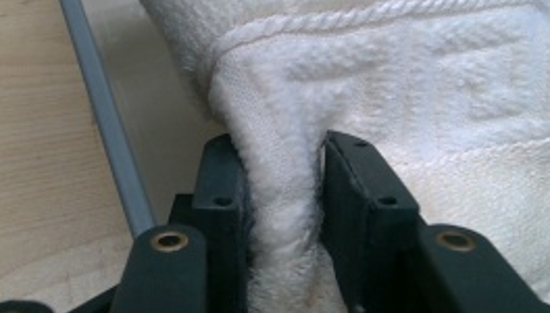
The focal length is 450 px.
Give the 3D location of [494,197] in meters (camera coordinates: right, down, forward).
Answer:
(0.060, 0.011, 0.129)

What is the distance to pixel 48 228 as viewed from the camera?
169 mm

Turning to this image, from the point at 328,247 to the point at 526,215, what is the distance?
69mm

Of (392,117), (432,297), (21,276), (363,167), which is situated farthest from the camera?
(21,276)

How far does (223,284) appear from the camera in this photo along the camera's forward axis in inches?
3.12

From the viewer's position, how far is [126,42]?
21.8 centimetres

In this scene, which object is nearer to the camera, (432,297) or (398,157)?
(432,297)

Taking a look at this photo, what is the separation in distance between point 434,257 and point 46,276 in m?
0.144

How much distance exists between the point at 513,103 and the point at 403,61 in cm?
4.1

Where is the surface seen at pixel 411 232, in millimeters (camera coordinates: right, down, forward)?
(22, 12, 77)

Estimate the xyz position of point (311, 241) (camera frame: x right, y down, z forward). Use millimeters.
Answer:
(7, 18, 96)

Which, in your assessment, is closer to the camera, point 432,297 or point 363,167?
point 432,297

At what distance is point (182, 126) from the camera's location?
0.201 metres

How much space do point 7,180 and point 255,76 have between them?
0.440ft

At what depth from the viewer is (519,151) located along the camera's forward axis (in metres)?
0.137

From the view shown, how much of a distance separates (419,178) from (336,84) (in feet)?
0.114

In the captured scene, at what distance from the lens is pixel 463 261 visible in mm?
67

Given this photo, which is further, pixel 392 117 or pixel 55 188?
pixel 55 188

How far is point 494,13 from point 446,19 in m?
0.018

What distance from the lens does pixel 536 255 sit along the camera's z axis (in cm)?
13.3

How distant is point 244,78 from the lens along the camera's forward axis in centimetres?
9.4

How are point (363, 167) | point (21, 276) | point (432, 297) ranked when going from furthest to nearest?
point (21, 276) > point (363, 167) > point (432, 297)

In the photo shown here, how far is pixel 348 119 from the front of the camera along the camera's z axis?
0.381ft
